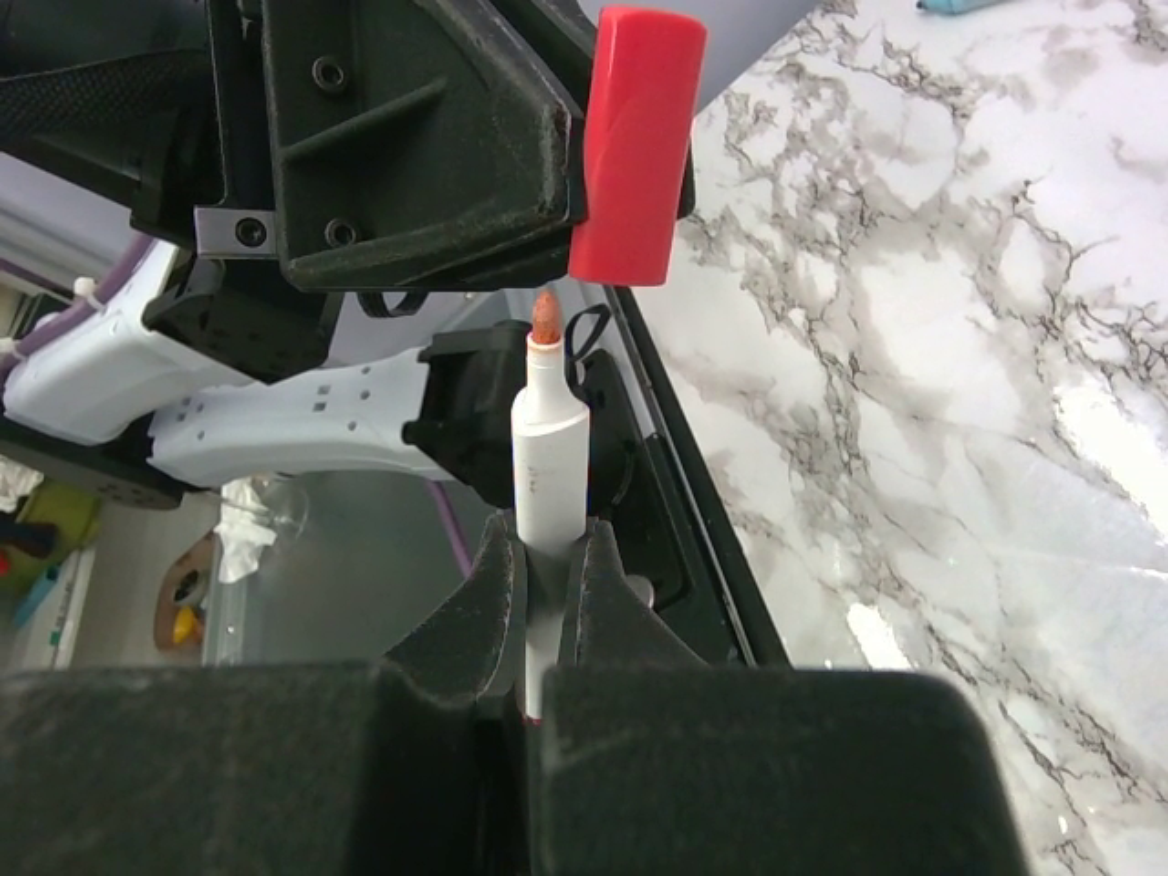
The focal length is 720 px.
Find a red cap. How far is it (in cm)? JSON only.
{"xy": [646, 72], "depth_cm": 7.8}
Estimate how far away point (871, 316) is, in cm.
39.2
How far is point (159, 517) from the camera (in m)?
2.54
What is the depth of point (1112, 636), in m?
0.27
